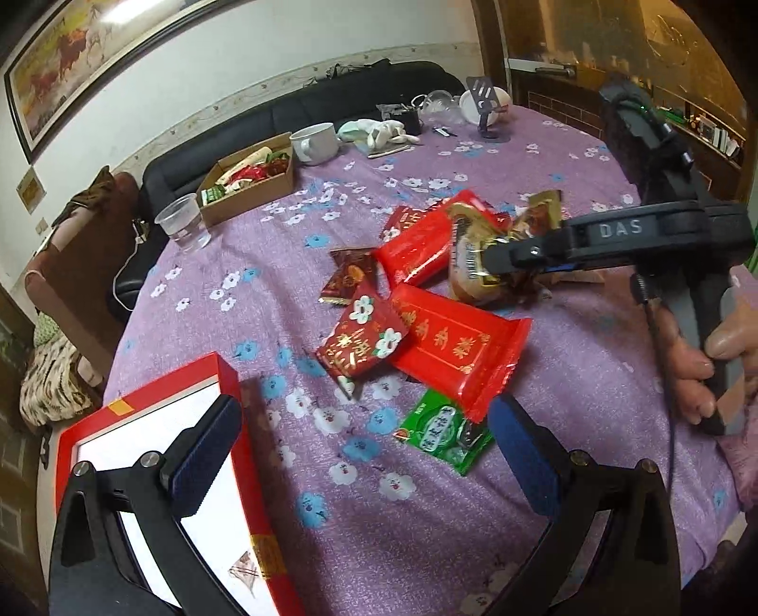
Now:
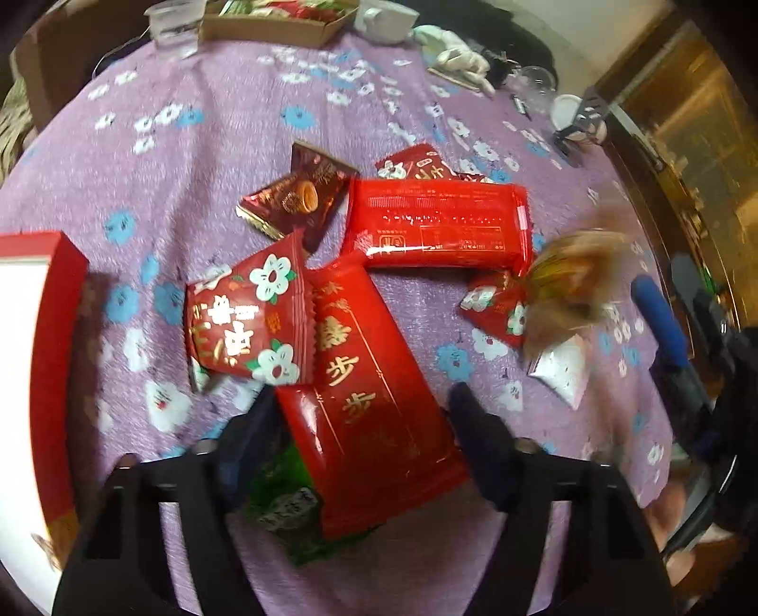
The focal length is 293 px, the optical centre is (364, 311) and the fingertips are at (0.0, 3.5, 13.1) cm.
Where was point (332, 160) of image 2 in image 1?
[355, 249]
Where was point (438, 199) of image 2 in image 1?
[426, 230]
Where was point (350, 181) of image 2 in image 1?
[374, 253]
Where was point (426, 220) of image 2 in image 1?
[425, 244]
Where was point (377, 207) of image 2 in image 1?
[395, 255]
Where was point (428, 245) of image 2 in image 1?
[434, 255]
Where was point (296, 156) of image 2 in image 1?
[337, 257]
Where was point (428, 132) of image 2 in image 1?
[396, 199]
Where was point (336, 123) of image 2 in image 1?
[341, 230]
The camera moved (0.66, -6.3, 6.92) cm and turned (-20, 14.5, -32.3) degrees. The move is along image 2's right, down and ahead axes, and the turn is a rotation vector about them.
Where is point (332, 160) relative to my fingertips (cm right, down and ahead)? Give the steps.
Match in image 1: (355, 249)
Lens distortion: too large to triangulate
Depth by eye ≈ 16.1 cm
Right of the camera ≈ -2.0 cm
Down from the camera ≈ -9.2 cm
From the fingertips = (right, down, depth) - fingertips = (-2.0, -9.2, 16.1) - (0.0, 3.5, 13.1) = (-2.0, -12.7, 3.0) cm
Is that point where the fingertips would close? no
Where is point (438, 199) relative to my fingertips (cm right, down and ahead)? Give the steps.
Match in image 1: (426, 230)
Lens distortion: too large to triangulate
Depth by eye ≈ 14.5 cm
Right of the camera ≈ 4.0 cm
Down from the camera ≈ -5.9 cm
From the fingertips = (right, down, depth) - fingertips = (4.0, -5.9, 14.5) - (0.0, 3.5, 13.1) = (4.0, -9.4, 1.4) cm
Is that point where the fingertips would close? no
